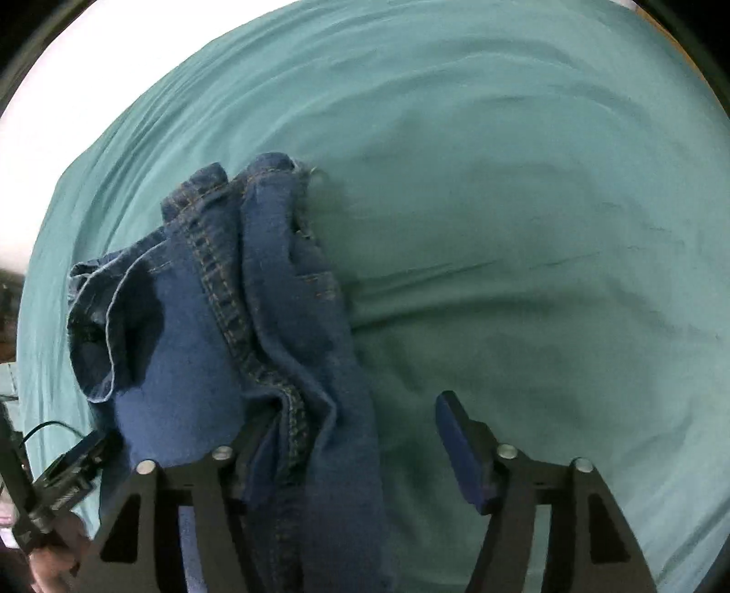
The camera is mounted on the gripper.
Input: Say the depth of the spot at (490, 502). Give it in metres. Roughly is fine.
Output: 0.05 metres
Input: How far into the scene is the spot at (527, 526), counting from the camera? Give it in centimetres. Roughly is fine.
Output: 4 centimetres
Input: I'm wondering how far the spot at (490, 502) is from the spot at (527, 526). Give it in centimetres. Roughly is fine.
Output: 2 centimetres
